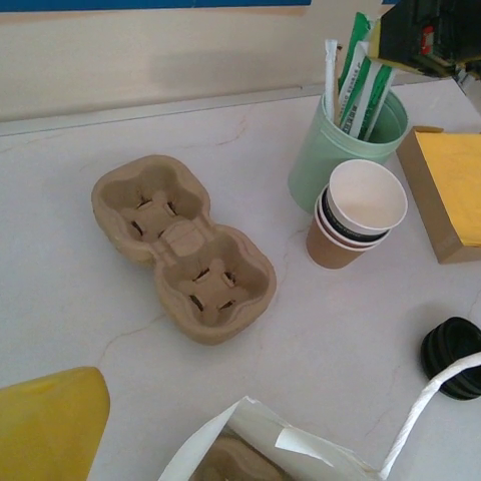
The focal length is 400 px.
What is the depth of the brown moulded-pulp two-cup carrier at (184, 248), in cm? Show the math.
Physical span ~ 21.5 cm
Edges: (115, 169), (250, 323)
Span in the image = sqrt((250 - 115)**2 + (323 - 169)**2) = 205 px
Depth = focal length * physical span / span in the image = 400 * 21.5 / 205 = 42.0 cm
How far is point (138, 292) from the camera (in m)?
0.44
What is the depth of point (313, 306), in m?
0.48
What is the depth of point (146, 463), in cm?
36.7
